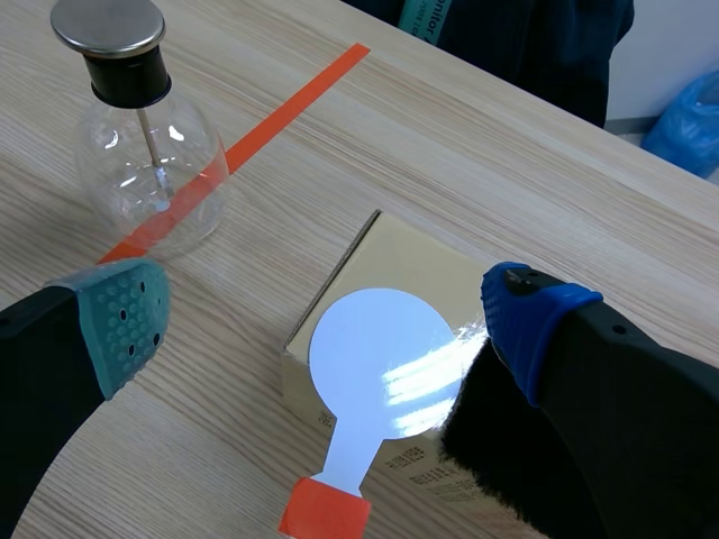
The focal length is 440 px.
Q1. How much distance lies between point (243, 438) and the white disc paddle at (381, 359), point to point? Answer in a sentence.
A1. I get 12.5cm.

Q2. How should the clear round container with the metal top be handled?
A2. Grip it gently and keep it upright, since it may be breakable.

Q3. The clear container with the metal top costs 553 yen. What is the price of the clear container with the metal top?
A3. 553 yen

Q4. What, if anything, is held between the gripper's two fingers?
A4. Nothing visible

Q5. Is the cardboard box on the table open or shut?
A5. Shut

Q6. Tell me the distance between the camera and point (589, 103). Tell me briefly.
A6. Approximately 58.8cm.

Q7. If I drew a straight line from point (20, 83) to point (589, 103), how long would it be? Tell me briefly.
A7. Around 64.6cm, point to point.

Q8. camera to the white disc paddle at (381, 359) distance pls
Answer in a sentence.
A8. It's roughly 20.1cm from the lens.

